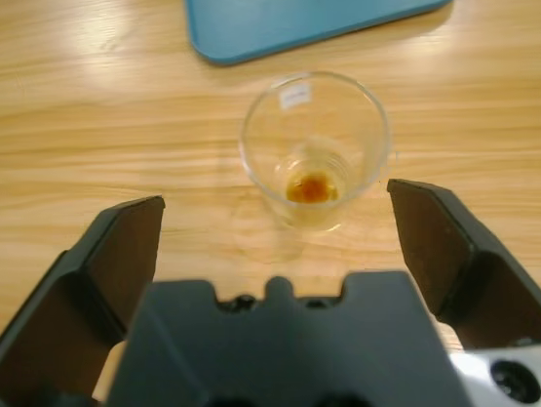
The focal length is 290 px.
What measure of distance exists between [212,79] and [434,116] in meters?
0.186

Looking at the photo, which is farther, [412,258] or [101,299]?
[412,258]

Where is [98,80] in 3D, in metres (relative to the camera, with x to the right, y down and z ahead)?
(-0.163, -0.116, 0.283)

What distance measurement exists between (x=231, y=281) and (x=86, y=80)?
0.791 feet

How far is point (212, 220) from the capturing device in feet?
0.741

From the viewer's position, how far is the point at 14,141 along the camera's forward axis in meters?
0.280

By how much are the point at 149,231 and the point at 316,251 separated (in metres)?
0.129

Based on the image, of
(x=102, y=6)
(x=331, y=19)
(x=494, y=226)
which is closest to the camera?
(x=494, y=226)

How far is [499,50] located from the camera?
0.741 feet

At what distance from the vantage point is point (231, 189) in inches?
9.08

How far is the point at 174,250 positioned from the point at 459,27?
29.1cm

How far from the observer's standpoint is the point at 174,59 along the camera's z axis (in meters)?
0.276

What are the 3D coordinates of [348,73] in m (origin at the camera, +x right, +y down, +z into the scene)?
(0.064, -0.107, 0.242)

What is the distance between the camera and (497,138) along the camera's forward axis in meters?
0.207

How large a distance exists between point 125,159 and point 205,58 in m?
0.116

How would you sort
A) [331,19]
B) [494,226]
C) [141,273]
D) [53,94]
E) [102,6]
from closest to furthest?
[141,273]
[494,226]
[331,19]
[53,94]
[102,6]

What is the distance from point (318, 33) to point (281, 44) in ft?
0.105

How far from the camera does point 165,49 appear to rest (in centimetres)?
28.1

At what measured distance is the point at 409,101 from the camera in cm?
22.7

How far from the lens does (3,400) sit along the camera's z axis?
0.162 feet

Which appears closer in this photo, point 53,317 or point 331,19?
point 53,317

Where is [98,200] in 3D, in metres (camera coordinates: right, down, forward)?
(-0.144, -0.002, 0.247)

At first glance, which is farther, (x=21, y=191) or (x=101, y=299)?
(x=21, y=191)
